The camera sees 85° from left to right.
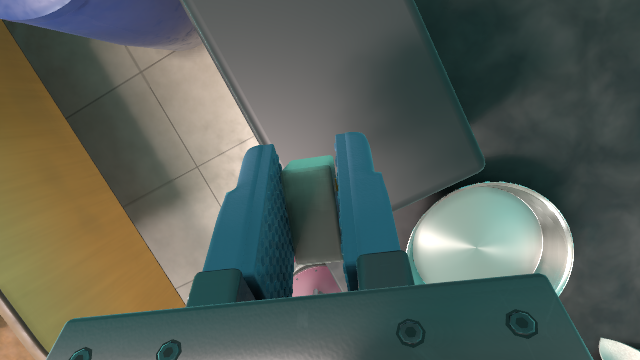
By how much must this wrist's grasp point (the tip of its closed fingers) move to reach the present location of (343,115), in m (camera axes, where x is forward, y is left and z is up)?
(0.097, -0.018, 0.042)

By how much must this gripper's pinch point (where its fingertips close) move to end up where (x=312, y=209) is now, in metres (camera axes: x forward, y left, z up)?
(-0.009, 0.000, -0.011)

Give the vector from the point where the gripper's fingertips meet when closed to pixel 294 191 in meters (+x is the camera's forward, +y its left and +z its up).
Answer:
(-0.010, 0.007, -0.004)

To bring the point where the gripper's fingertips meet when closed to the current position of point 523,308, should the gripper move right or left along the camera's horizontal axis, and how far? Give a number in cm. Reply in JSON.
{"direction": "right", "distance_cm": 3.6}

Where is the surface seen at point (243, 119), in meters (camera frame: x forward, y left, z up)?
(1.299, 0.284, 0.225)

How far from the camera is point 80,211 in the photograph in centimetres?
89.2

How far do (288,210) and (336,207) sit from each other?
17mm

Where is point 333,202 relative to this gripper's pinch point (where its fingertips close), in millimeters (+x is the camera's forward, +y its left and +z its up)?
(-10, -7, -8)

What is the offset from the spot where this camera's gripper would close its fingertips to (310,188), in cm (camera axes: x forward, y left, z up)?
(-1.1, 0.1, -0.3)

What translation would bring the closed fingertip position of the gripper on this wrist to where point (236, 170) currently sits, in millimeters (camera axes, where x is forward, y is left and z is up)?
(1213, 319, 36)

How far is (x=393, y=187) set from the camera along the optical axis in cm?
23.6

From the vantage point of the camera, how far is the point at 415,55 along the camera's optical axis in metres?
0.217

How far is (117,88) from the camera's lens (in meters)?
1.312

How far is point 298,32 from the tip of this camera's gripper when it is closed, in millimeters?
128

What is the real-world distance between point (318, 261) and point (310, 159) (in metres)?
0.039

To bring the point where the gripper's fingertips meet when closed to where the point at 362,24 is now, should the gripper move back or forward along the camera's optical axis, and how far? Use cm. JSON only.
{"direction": "forward", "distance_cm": 8.4}

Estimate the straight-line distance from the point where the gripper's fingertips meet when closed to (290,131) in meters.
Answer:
0.109

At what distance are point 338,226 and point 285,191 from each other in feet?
0.074

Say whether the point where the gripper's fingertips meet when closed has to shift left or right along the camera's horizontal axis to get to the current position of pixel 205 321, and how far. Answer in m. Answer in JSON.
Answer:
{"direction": "left", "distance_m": 0.020}

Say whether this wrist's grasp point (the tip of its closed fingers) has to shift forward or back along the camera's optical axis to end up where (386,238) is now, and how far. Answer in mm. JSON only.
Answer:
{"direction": "back", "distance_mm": 50}
